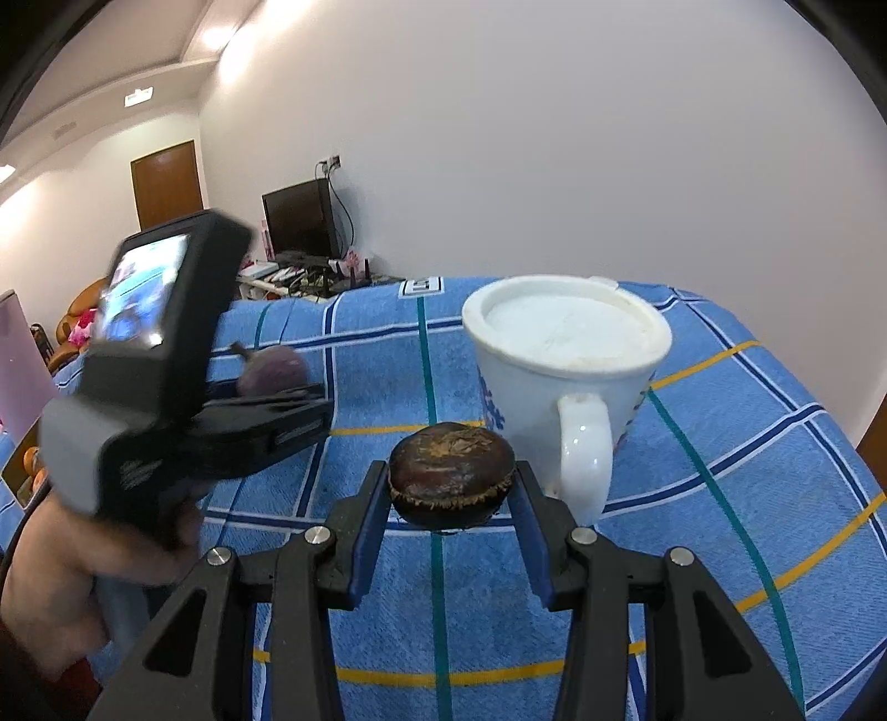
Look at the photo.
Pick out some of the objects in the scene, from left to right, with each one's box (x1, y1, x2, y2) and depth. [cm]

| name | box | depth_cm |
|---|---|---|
| black television | [263, 178, 341, 258] | 163.3 |
| white ceramic mug | [462, 276, 672, 525] | 11.8 |

